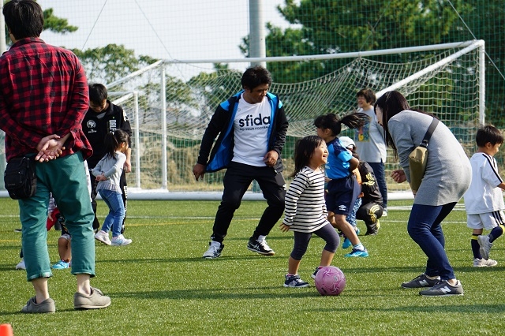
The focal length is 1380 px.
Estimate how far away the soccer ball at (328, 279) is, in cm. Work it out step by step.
Opposite edges: (314, 280), (346, 280)
Physical size ≈ 22.1 cm
Apparent size = 346 − 314 = 32 px
Depth = focal length × physical size ÷ apparent size = 1380 × 22.1 ÷ 32 = 953.1 cm
